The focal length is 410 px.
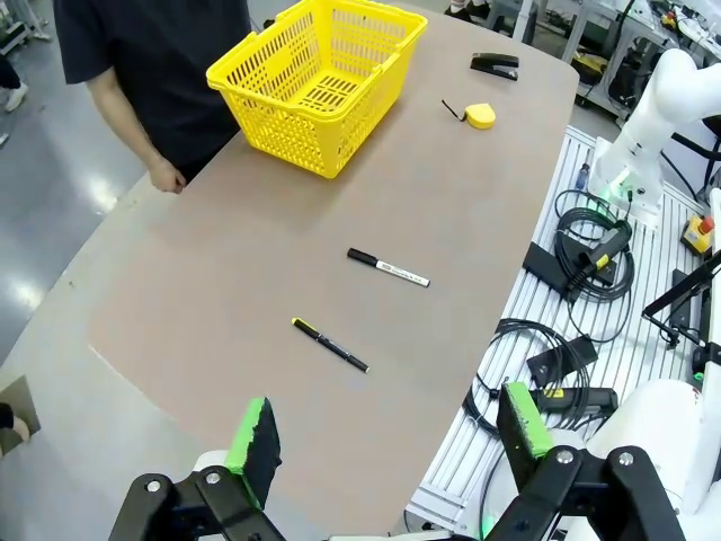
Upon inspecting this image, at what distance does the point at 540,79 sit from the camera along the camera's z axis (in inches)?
34.36

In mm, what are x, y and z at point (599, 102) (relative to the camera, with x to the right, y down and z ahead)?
(1406, -1011, 1945)

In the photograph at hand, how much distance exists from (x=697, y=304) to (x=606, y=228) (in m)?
0.32

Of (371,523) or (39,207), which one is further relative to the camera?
(39,207)

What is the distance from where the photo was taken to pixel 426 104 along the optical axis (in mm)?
809

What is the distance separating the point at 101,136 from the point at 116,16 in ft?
6.00

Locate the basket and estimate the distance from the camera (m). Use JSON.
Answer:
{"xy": [320, 76], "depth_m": 0.833}

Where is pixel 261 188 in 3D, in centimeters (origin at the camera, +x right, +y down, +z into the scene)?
(-17.3, -15.5, 70.6)

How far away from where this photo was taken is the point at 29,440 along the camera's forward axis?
1258 mm

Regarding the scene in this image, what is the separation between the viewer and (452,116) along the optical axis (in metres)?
0.79

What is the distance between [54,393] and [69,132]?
168.2 centimetres

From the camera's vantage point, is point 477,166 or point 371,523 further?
point 477,166

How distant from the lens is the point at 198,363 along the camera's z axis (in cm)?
57.0

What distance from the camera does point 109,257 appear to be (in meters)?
1.65

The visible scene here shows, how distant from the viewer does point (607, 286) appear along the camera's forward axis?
2.557 ft

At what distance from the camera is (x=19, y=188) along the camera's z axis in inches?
73.25

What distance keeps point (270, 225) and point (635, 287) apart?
799 mm

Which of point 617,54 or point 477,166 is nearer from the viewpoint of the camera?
point 477,166
